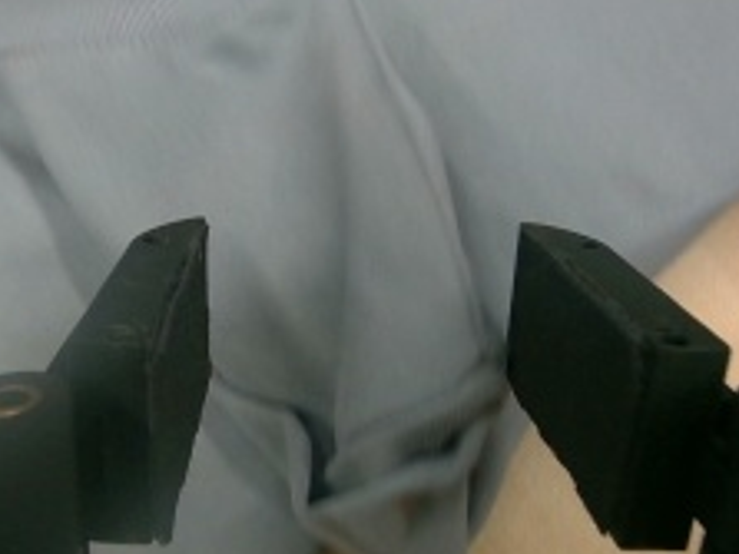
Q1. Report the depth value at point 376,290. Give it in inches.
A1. 5.0 in

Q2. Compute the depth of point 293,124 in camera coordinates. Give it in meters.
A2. 0.144 m

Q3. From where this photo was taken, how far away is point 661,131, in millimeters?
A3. 159 mm

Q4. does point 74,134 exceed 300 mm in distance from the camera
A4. No

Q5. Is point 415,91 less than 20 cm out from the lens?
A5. Yes

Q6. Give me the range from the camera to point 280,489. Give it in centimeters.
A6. 11.7 cm

